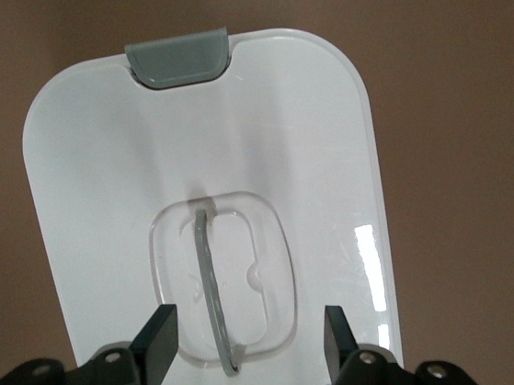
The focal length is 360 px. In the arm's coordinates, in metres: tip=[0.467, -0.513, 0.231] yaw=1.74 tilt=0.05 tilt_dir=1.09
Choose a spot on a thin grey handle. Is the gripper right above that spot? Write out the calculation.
Thin grey handle: at (229, 358)
Going straight down, the gripper lands at: (252, 274)
Offset right in the picture ≈ -0.015 m
Offset up in the picture ≈ -0.047 m
Picture right, in the arm's axes = (cos(yaw), sin(yaw)) = (cos(1.74), sin(1.74)) = (-0.168, 0.986)
Picture up, in the arm's axes = (-sin(yaw), cos(yaw)) = (-0.986, -0.168)
Move = offset right × picture right + offset up × picture up = -0.015 × (-0.168, 0.986) + (-0.047) × (-0.986, -0.168) = (0.049, -0.007) m
New position = tip + move = (0.467, -0.513) + (0.049, -0.007) = (0.516, -0.520) m
Length of the move = √(0.049² + (-0.007)²) = 0.049 m
Lined up (within 0.02 m)? 0.049 ≥ 0.02, so no
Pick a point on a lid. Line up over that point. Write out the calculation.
Lid: at (231, 186)
Going straight down, the gripper lands at: (252, 274)
Offset right in the picture ≈ -0.012 m
Offset up in the picture ≈ 0.061 m
Picture right, in the arm's axes = (cos(yaw), sin(yaw)) = (cos(1.74), sin(1.74)) = (-0.168, 0.986)
Picture up, in the arm's axes = (-sin(yaw), cos(yaw)) = (-0.986, -0.168)
Move = offset right × picture right + offset up × picture up = -0.012 × (-0.168, 0.986) + 0.061 × (-0.986, -0.168) = (-0.058, -0.022) m
New position = tip + move = (0.467, -0.513) + (-0.058, -0.022) = (0.409, -0.535) m
Length of the move = √((-0.058)² + (-0.022)²) = 0.062 m
Lined up already (within 0.02 m)? 0.062 ≥ 0.02, so no
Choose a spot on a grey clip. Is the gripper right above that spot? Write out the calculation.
Grey clip: at (194, 58)
Going straight down, the gripper lands at: (252, 274)
Offset right in the picture ≈ -0.031 m
Offset up in the picture ≈ 0.142 m
Picture right, in the arm's axes = (cos(yaw), sin(yaw)) = (cos(1.74), sin(1.74)) = (-0.168, 0.986)
Picture up, in the arm's axes = (-sin(yaw), cos(yaw)) = (-0.986, -0.168)
Move = offset right × picture right + offset up × picture up = -0.031 × (-0.168, 0.986) + 0.142 × (-0.986, -0.168) = (-0.135, -0.054) m
New position = tip + move = (0.467, -0.513) + (-0.135, -0.054) = (0.332, -0.567) m
Length of the move = √((-0.135)² + (-0.054)²) = 0.145 m
Lined up (within 0.02 m)? 0.145 ≥ 0.02, so no
